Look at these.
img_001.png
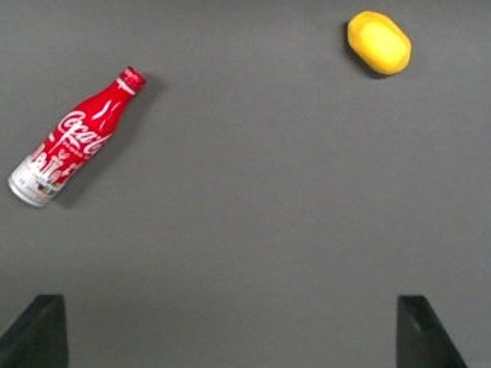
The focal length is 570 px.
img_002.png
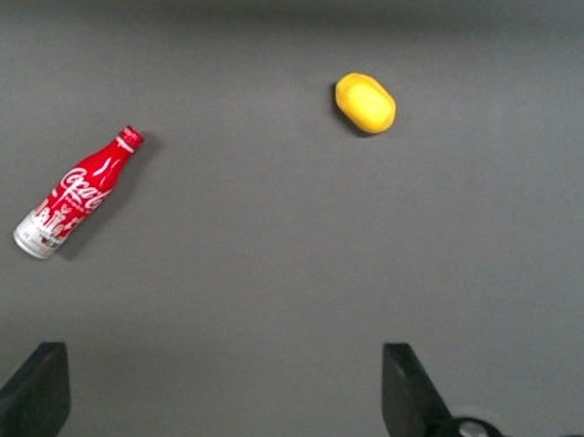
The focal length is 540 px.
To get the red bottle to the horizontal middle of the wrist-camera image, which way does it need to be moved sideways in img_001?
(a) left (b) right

b

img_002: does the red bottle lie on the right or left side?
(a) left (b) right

a

